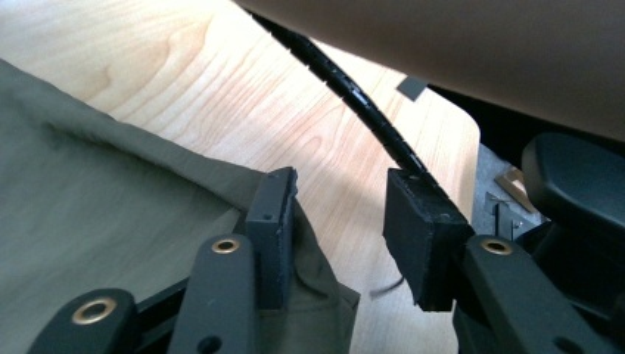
Input: Estimate depth: the trousers at (111, 221). I need it in cm.
Output: 14.0
Input: is the spot at pixel (304, 294) more distant from the lens than the spot at pixel (608, 188)
Write 1 for yes and 0 for no.
Output: 0
Input: Assess if the spot at pixel (34, 168) is at a larger distance from the camera than the spot at pixel (543, 204). Write 1 for yes and 0 for no.
Output: 0
Input: Now find how far the trousers at (111, 221) is from the spot at pixel (543, 204). I need it in cm.
Output: 24.1
Input: The spot at pixel (210, 118) vs the spot at pixel (416, 257): how much deeper into the scene is the first (cm)?
Output: 11.7
